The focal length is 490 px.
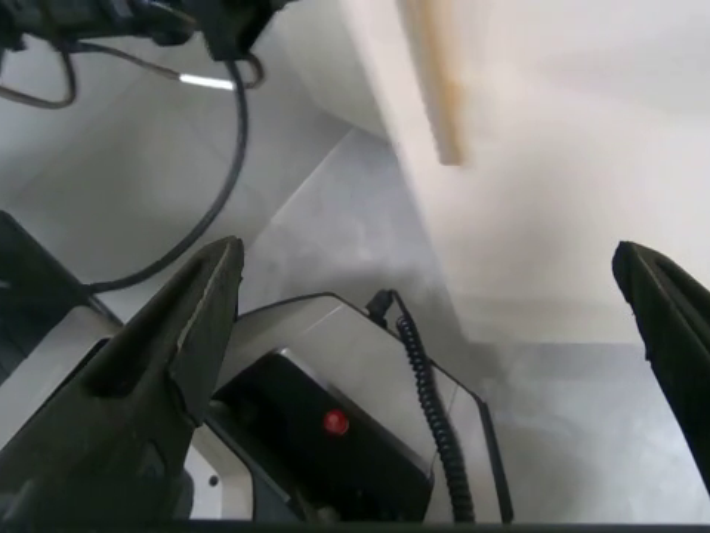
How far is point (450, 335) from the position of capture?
0.82 m

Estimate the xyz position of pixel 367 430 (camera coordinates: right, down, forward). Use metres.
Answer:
(0.019, 0.221, 0.655)

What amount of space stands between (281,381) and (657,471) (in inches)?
21.73

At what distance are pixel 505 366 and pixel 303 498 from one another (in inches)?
14.74

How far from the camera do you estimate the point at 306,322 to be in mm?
728

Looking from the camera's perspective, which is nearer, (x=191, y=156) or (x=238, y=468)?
(x=238, y=468)

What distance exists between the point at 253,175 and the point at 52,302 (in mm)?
448

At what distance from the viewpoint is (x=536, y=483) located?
0.70 m

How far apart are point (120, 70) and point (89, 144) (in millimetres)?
112

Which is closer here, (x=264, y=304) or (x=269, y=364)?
(x=269, y=364)

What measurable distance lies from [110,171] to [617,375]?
0.83 meters

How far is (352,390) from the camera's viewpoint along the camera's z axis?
2.246 feet

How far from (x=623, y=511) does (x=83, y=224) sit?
89.9cm

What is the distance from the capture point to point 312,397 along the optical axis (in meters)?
0.68

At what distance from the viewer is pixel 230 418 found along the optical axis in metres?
0.64

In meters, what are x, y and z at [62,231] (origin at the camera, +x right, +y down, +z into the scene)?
(-0.430, -0.052, 0.754)

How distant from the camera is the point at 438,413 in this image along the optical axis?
2.108ft

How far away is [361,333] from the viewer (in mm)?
714

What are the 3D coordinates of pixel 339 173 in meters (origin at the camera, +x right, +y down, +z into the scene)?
(-0.028, -0.193, 1.017)

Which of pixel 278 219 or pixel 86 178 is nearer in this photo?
pixel 86 178

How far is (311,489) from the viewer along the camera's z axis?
0.62 meters
